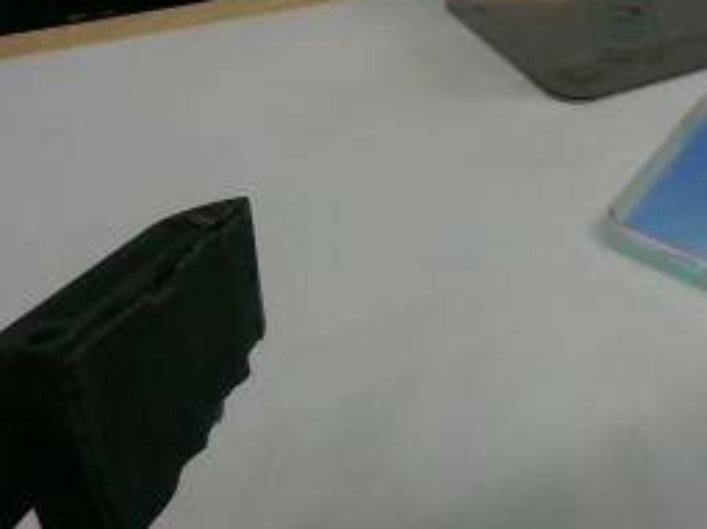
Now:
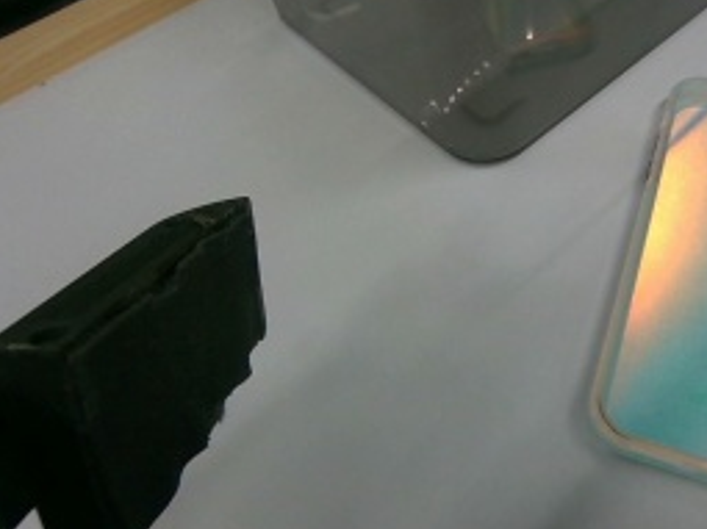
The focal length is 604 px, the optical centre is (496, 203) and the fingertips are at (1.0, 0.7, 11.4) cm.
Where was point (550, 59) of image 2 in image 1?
[630, 59]
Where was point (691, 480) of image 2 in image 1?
[665, 271]
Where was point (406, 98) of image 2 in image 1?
[523, 58]
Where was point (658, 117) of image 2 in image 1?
[698, 101]
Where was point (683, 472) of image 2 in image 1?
[659, 262]
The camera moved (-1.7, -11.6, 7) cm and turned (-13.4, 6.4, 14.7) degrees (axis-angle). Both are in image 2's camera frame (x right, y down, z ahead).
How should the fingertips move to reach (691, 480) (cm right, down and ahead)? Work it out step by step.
In image 1: (665, 271)
Lens distortion: small
Corrected for the turn = (665, 271) rotated by (13.4, -6.4, -14.7) degrees = (589, 95)
Disparity in y = 95 - 480 = -385 px
Pixels from centre = 95 - 203 = -108 px
Depth = (focal length × move down - pixels from centre × move ahead) / disparity = (604 × (-11.6) - (-108) × 7) / (-385) = (-7006.4 - (-756)) / (-385) = -6250.4 / (-385) = 16.2 cm
Right of the camera = (x - centre x) × depth / focal length = (691 - 496) × 16.2 / 604 = 5.2 cm
Down from the camera = (y - centre y) × depth / focal length = (480 - 203) × 16.2 / 604 = 7.4 cm
From the fingertips = (right, down, depth) - fingertips = (5.2, 7.4, 16.2) - (1.0, 0.7, 11.4) = (4.2, 6.7, 4.8) cm
Between the fingers? no
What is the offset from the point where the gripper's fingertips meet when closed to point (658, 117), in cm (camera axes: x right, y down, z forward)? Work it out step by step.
In image 1: (698, 101)
Lens distortion: small
Corrected for the turn = (698, 101) rotated by (13.4, -6.4, -14.7) degrees = (586, -90)
Disparity in y = -90 - 117 = -207 px
Pixels from centre = -90 - 203 = -293 px
Depth = (focal length × move down - pixels from centre × move ahead) / disparity = (604 × (-11.6) - (-293) × 7) / (-207) = (-7006.4 - (-2051)) / (-207) = -4955.4 / (-207) = 23.9 cm
Right of the camera = (x - centre x) × depth / focal length = (658 - 496) × 23.9 / 604 = 6.4 cm
Down from the camera = (y - centre y) × depth / focal length = (117 - 203) × 23.9 / 604 = -3.4 cm
From the fingertips = (right, down, depth) - fingertips = (6.4, -3.4, 23.9) - (1.0, 0.7, 11.4) = (5.4, -4.1, 12.5) cm
Between the fingers? no
